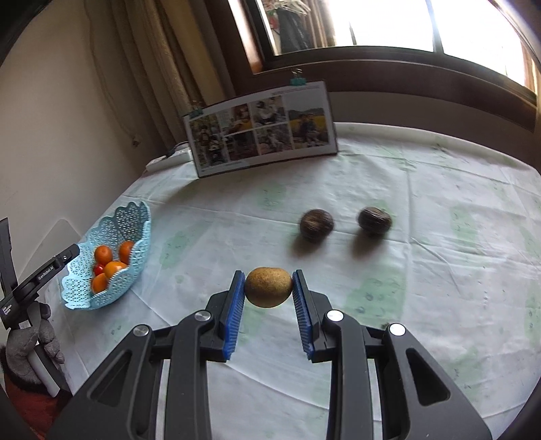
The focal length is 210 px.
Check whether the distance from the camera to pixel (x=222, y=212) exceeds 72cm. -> no
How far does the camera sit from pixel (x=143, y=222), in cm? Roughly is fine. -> Approximately 30cm.
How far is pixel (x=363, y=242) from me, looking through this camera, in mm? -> Approximately 206mm.
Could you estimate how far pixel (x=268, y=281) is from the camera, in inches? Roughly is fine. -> 4in from the camera.
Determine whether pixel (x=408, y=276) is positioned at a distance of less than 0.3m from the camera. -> yes
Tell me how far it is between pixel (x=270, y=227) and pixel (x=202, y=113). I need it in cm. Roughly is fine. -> About 28cm, straight-line.
